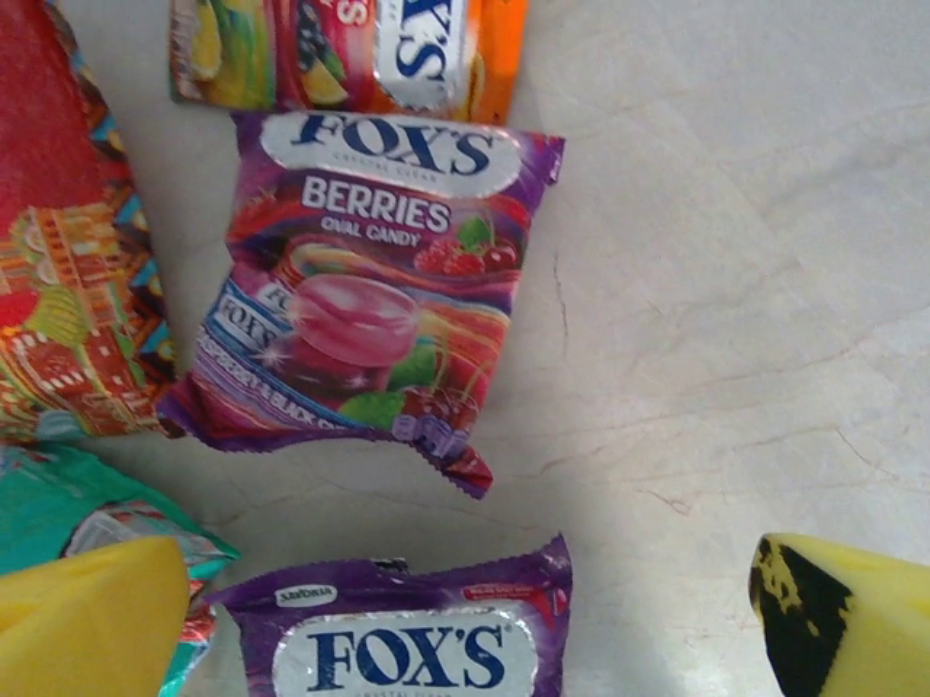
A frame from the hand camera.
**Of the purple packet near (330, 628) and the glossy red chip bag near (85, 344), which is closer to the fingertips on the gripper?**
The purple packet.

**When the glossy red chip bag near (85, 344) is moved to the fruit packet near (356, 323), does it go right or left in the photo?**
Right.

**Please state whether the fruit packet near (356, 323) is down or up from the purple packet near (330, 628) in the image frame.**
Up.

**Does 9 inches of forward motion undershoot the fruit packet near (356, 323), in terms of where the gripper's fingertips end up? Reply YES or NO.**
NO.

